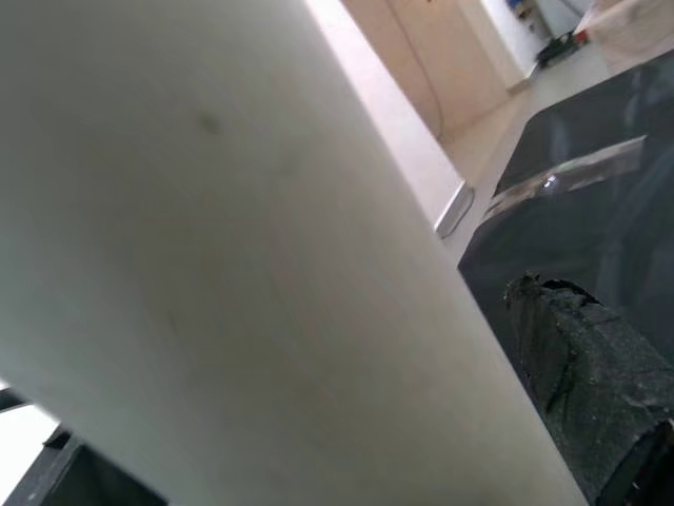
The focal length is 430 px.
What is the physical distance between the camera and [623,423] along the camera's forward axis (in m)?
0.06

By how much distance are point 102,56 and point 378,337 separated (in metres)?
0.04

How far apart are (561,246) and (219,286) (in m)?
0.36

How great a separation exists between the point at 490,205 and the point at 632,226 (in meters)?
0.20

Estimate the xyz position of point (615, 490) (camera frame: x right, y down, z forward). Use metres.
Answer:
(0.039, 0.034, 0.061)

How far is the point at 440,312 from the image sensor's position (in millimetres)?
62

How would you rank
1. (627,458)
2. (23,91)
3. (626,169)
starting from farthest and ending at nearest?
(626,169), (627,458), (23,91)

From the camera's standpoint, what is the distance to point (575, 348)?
71 mm

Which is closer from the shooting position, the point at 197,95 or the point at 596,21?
the point at 197,95

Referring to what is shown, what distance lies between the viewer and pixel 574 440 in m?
0.07

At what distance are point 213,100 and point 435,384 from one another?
47 millimetres

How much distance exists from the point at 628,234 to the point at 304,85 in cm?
33.3

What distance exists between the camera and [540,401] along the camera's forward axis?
0.07 metres

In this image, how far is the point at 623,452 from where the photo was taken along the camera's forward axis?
0.06 metres

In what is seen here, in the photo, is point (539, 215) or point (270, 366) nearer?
point (270, 366)

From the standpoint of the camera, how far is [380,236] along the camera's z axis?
5.7 cm

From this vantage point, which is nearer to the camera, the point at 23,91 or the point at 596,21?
the point at 23,91

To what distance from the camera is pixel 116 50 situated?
42mm

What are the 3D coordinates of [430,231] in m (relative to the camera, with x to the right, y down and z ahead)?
(0.015, -0.003, 0.069)

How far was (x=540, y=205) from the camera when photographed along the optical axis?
0.42m

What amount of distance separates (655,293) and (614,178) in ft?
0.50

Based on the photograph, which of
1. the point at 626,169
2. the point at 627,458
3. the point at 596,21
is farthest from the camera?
the point at 596,21

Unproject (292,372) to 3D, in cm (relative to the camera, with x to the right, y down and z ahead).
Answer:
(-0.6, 1.5, 5.2)
